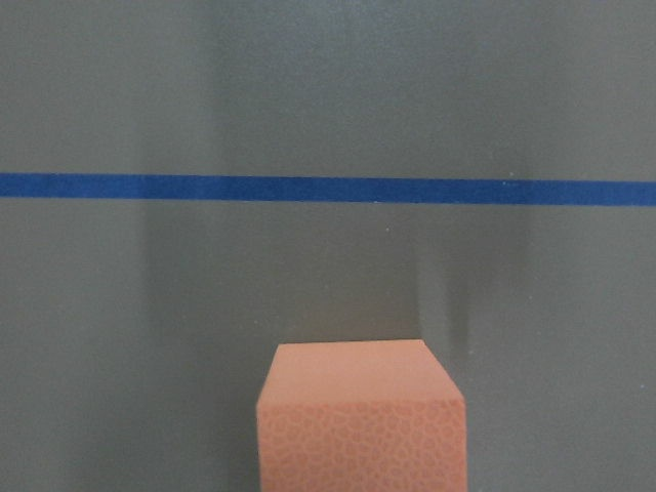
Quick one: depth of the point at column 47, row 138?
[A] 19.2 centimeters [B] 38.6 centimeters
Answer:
A
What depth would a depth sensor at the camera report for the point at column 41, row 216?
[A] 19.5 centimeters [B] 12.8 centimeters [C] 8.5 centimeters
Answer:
A
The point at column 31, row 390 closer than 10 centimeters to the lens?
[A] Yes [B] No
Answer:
B
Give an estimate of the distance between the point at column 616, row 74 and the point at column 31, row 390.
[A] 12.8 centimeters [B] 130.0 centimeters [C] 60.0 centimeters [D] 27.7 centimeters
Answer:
D
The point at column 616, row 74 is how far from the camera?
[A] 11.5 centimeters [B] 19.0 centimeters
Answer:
B
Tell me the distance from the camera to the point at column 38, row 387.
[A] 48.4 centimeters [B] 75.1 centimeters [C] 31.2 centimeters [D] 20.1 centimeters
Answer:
D
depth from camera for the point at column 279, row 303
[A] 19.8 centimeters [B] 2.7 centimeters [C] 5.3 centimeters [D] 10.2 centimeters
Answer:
A
